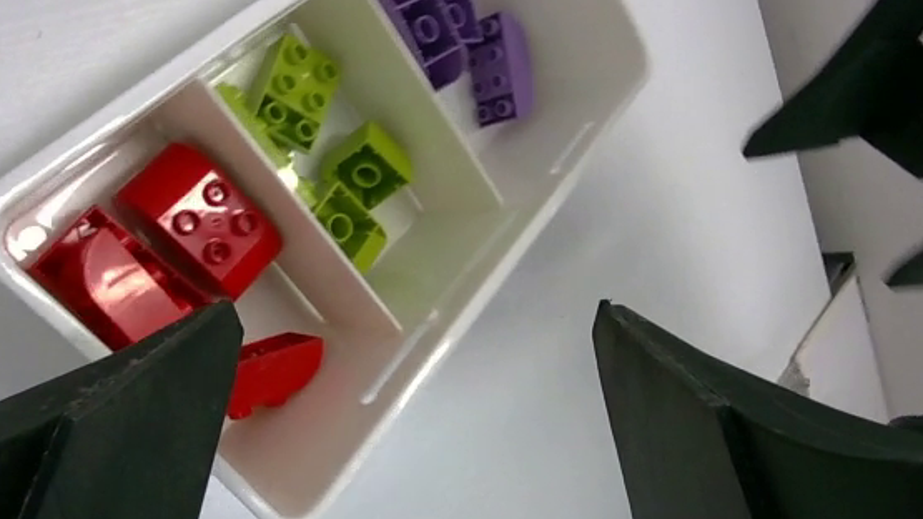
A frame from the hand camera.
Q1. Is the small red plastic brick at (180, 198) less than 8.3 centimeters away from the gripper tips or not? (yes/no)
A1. no

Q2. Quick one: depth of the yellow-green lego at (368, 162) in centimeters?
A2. 31.0 centimeters

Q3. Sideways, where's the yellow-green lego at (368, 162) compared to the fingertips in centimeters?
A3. left: 2.8 centimeters

